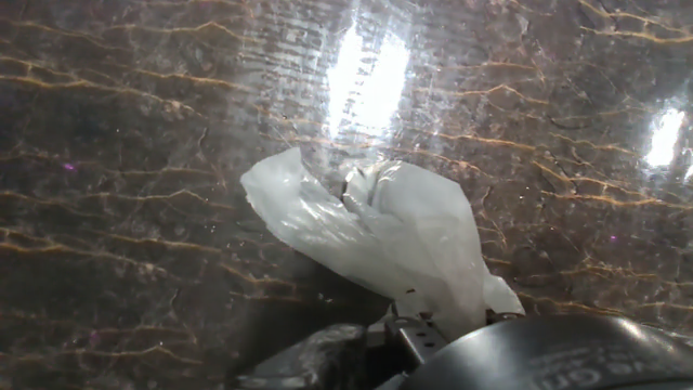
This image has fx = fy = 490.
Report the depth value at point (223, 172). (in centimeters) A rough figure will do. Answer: It's 44 centimeters away.
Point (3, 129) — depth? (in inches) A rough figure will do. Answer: The camera is 17 inches from point (3, 129).
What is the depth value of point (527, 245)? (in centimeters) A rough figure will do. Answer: It's roughly 45 centimeters from the lens.
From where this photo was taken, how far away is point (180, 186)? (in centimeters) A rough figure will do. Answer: Somewhere near 44 centimeters.
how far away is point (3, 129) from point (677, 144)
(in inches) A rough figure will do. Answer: Close to 23 inches.
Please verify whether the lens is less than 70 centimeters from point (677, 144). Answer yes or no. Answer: Yes
